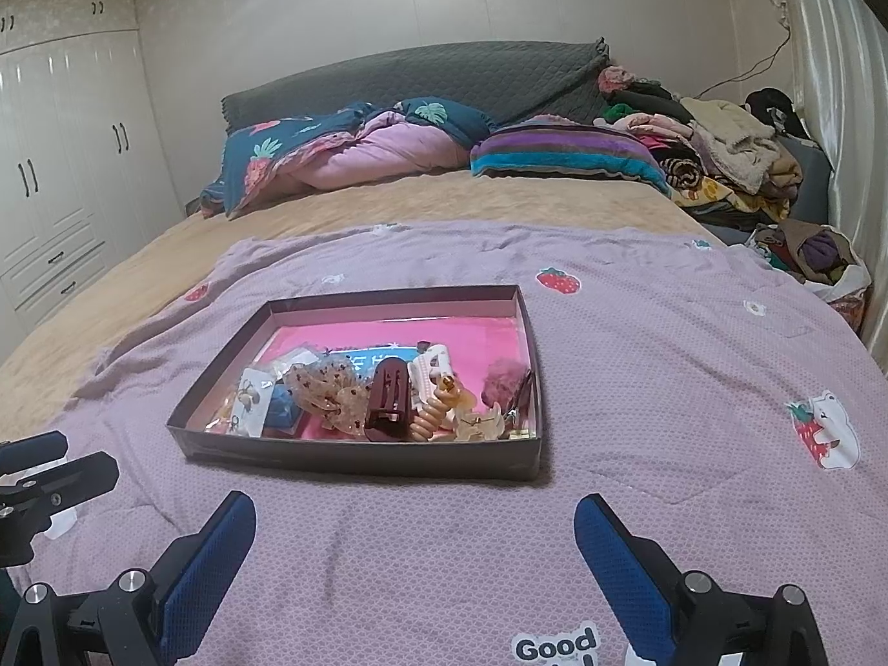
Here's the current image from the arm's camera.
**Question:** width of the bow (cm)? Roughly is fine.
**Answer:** around 7 cm

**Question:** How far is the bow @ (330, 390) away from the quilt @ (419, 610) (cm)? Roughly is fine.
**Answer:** around 18 cm

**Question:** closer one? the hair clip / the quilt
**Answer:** the quilt

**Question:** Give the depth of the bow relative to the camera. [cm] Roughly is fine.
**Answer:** around 32 cm

